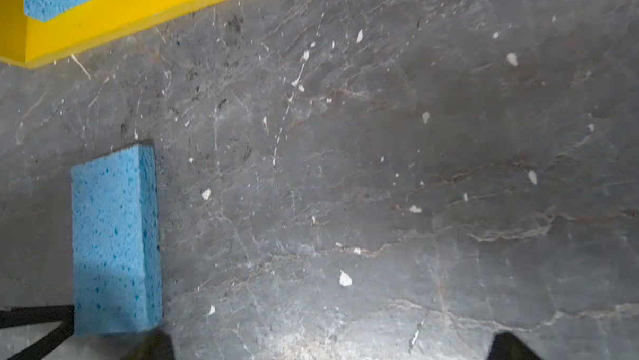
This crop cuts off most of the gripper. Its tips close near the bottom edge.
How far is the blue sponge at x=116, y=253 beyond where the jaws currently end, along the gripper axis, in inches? 5.2 in
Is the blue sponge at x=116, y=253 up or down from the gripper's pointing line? down
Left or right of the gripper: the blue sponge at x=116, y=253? left
